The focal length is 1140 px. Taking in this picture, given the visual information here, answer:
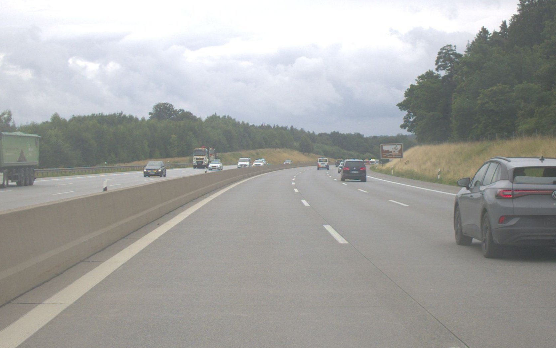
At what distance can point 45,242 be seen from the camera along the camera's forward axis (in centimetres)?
1393

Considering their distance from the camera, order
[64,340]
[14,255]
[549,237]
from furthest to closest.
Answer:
1. [549,237]
2. [14,255]
3. [64,340]

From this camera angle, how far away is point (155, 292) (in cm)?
1302

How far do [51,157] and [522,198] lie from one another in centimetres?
6246

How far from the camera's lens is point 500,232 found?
17648mm

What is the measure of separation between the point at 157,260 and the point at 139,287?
3.57 metres

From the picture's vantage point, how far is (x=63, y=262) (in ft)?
48.2

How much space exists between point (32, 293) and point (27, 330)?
8.87 ft

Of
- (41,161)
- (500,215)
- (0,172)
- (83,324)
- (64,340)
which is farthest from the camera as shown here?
(41,161)

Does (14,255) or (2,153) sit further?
(2,153)

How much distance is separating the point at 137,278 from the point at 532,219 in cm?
556

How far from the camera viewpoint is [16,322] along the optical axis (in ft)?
34.5

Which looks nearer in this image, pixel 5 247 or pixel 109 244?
pixel 5 247

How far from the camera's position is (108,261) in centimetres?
1675

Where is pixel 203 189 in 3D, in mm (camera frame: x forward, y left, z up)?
(43596, 2851, -601)

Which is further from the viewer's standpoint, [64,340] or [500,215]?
[500,215]

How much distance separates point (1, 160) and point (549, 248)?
51.3 metres

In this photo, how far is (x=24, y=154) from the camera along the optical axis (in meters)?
68.2

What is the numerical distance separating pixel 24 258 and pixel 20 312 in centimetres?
176

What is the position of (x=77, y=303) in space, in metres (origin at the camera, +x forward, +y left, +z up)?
(11.93, 2.11, -1.35)

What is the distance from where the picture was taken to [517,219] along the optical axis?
16.3m

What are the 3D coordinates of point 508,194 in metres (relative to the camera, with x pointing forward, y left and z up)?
(17.16, -3.46, -0.31)

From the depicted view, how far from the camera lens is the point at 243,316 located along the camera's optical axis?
1108cm
